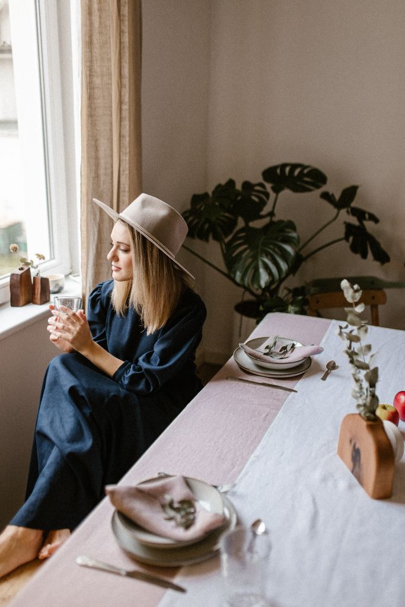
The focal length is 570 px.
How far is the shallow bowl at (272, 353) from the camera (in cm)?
156.2
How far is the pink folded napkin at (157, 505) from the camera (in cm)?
93.7
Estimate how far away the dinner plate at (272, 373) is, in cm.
157.4
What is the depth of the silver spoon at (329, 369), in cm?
158.6
